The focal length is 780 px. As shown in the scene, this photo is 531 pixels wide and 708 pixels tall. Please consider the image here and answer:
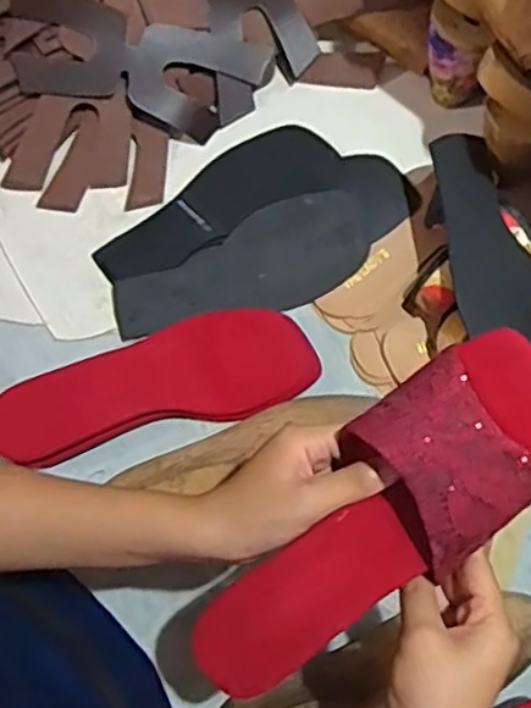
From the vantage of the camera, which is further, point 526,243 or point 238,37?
point 238,37

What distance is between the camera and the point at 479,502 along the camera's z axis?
38.2 centimetres

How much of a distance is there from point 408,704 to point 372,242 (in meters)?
0.373

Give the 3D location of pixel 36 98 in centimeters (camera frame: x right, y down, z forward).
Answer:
(-18.6, -20.7, 64.8)

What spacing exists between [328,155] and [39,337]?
0.906ft

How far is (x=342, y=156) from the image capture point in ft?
2.141

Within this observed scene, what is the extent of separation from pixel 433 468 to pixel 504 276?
9.62 inches

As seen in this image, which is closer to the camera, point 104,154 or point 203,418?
point 203,418

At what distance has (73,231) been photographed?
0.637 m

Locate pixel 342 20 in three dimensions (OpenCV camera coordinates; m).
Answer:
(0.065, -0.279, 0.665)

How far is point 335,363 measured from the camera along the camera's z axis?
2.002ft

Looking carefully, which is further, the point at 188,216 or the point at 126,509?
the point at 188,216

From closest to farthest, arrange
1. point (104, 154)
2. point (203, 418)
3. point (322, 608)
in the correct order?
point (322, 608) → point (203, 418) → point (104, 154)

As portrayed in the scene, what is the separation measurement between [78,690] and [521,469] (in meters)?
0.266

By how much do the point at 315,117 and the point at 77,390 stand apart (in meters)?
0.300

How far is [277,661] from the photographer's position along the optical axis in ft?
1.336

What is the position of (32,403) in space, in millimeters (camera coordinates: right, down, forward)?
(-169, 36, 568)

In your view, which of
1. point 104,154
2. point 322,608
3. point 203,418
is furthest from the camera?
point 104,154

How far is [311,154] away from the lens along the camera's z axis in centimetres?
65.0

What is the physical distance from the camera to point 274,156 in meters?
0.650

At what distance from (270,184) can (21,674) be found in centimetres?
40.7

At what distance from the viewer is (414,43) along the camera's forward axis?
654 millimetres

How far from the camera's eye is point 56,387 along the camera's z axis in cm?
57.2
